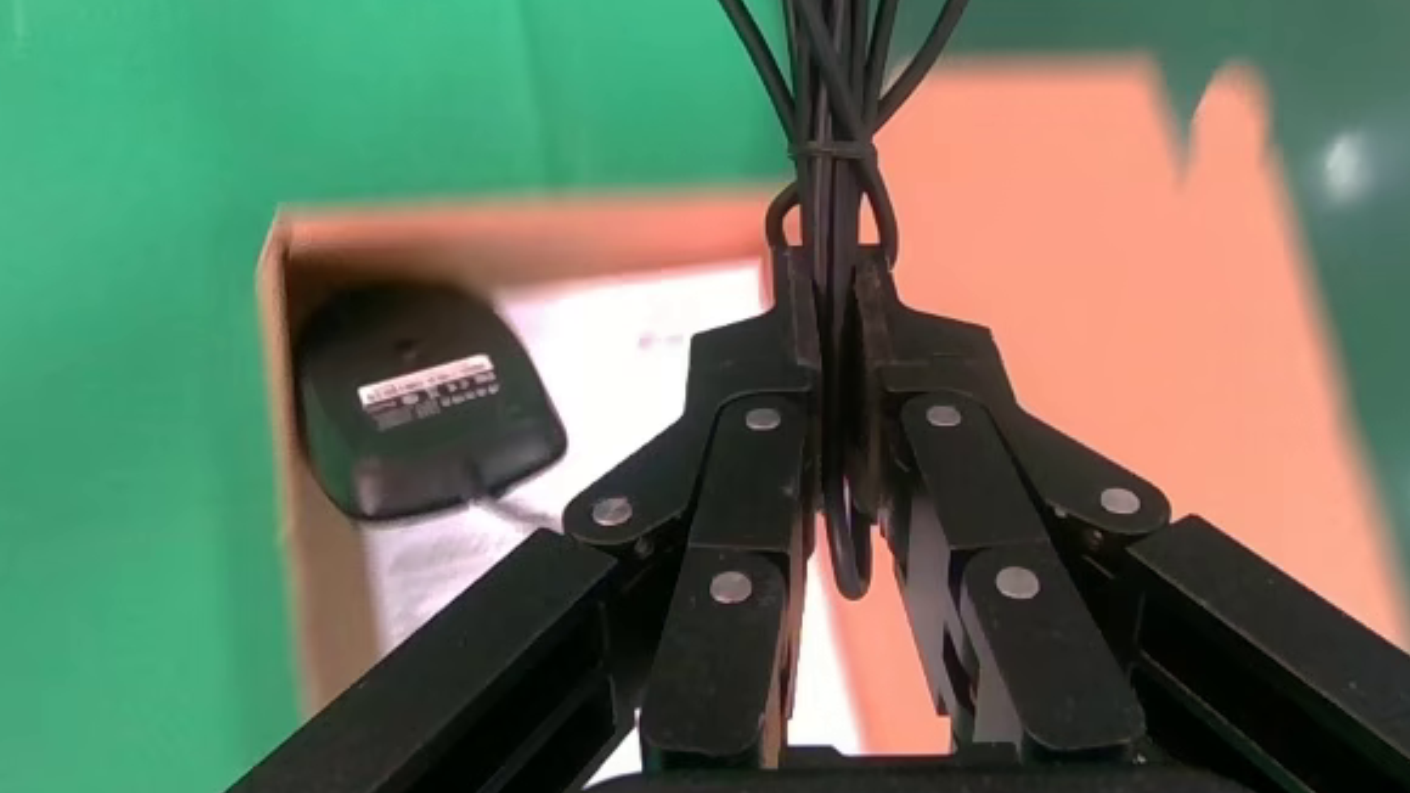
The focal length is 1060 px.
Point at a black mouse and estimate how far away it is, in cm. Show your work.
Position in the image: (433, 429)
Edge pixels: (301, 419), (535, 372)
Span in the image = √((535 - 301)² + (419 - 372)²) = 239 px
Physical span ≈ 6.1 cm
Distance from the camera = focal length · physical span / span in the image = 1060 · 6.1 / 239 = 27.1 cm
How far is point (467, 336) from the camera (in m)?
0.29
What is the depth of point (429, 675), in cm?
8.3
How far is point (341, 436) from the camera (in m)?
0.27
